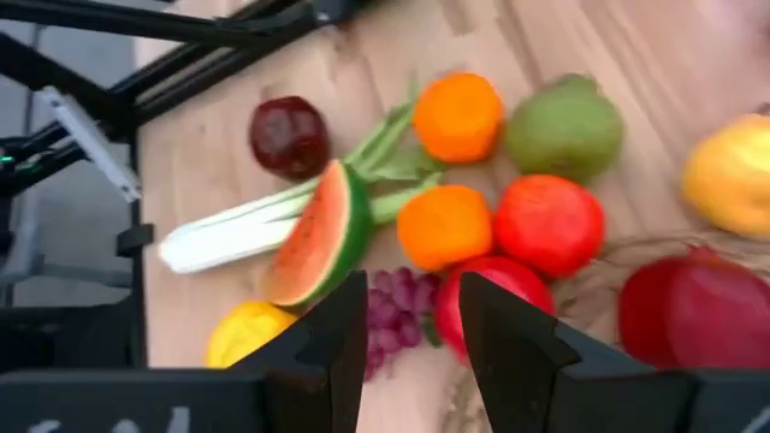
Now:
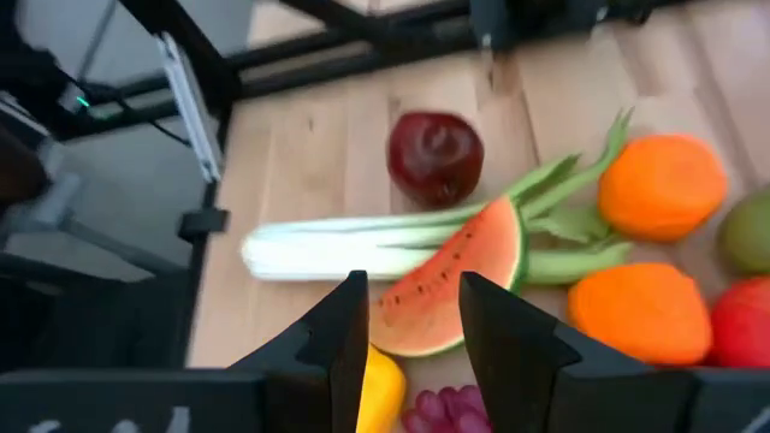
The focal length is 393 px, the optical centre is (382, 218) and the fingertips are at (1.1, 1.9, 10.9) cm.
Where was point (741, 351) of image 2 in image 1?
[510, 238]
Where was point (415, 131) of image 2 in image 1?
[264, 122]
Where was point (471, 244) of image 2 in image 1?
[320, 206]
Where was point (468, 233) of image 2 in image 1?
[318, 197]
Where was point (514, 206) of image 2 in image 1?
[343, 167]
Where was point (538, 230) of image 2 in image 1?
[376, 178]
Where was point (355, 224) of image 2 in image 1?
[241, 210]
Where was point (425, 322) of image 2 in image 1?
[298, 275]
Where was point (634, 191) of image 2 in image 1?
[434, 130]
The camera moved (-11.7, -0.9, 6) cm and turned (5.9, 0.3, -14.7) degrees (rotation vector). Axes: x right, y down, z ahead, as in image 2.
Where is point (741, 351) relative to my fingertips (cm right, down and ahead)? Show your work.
In image 1: (510, 238)
Lens distortion: small
With the camera's turn undone = (510, 238) rotated by (-5.9, -0.3, 14.7) degrees = (495, 311)
Parallax in x = 495 - 741 = -246 px
Pixels from centre = 495 - 382 = 113 px
Depth = (focal length * move right - pixels from centre * move ahead) / parallax = (393 * (-11.7) - 113 * 6) / (-246) = (-4598.1 - 678) / (-246) = -5276.1 / (-246) = 21.4 cm
Right of the camera: about 19.8 cm
Down from the camera: about 7.4 cm
From the fingertips = (right, down, depth) - fingertips = (19.8, 7.4, 21.4) - (1.1, 1.9, 10.9) = (18.7, 5.5, 10.5) cm
Between the fingers? no
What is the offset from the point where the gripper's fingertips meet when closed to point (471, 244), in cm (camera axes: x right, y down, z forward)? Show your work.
In image 1: (320, 206)
Lens distortion: small
With the camera's turn undone = (320, 206) rotated by (-5.9, -0.3, 14.7) degrees = (318, 230)
Parallax in x = 318 - 471 = -153 px
Pixels from centre = 318 - 382 = -64 px
Depth = (focal length * move right - pixels from centre * move ahead) / parallax = (393 * (-11.7) - (-64) * 6) / (-153) = (-4598.1 - (-384)) / (-153) = -4214.1 / (-153) = 27.5 cm
Right of the camera = (x - centre x) * depth / focal length = (471 - 382) * 27.5 / 393 = 6.2 cm
Down from the camera = (y - centre y) * depth / focal length = (244 - 218) * 27.5 / 393 = 1.8 cm
From the fingertips = (right, down, depth) - fingertips = (6.2, 1.8, 27.5) - (1.1, 1.9, 10.9) = (5.1, -0.1, 16.6) cm
Between the fingers? no
